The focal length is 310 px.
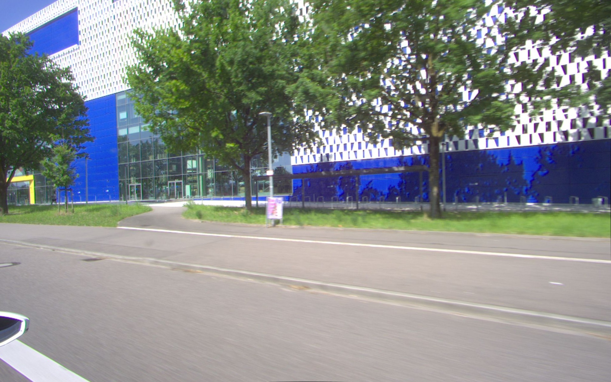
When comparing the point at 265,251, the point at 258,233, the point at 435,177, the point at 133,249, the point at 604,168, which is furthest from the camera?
the point at 604,168

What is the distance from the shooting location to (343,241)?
9.26 m

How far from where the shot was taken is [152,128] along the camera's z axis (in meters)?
18.5

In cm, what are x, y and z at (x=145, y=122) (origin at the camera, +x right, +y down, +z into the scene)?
(-912, -408, 1774)

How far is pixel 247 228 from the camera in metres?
12.9

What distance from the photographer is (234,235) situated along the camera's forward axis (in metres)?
11.1

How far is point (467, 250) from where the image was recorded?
7.51 metres

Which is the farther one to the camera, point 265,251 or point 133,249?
point 133,249

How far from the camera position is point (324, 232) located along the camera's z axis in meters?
11.1

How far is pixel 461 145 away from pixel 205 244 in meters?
23.2

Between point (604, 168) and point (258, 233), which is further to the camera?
point (604, 168)

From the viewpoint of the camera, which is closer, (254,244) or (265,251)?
(265,251)

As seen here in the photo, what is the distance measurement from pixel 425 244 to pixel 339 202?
21389 millimetres

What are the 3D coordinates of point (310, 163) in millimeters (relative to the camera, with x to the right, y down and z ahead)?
(437, -3282, 31641)

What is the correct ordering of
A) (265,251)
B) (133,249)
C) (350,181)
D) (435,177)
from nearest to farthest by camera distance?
(265,251) < (133,249) < (435,177) < (350,181)

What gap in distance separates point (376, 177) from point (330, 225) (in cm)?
1768

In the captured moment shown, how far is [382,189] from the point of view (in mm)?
28511

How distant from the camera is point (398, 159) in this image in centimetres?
2783

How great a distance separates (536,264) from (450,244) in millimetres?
2305

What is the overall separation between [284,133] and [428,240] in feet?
34.6

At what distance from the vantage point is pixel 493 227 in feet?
32.1

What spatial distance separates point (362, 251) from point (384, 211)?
43.5ft

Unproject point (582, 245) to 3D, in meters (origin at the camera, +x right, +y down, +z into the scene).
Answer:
(6.81, 1.15, 7.70)
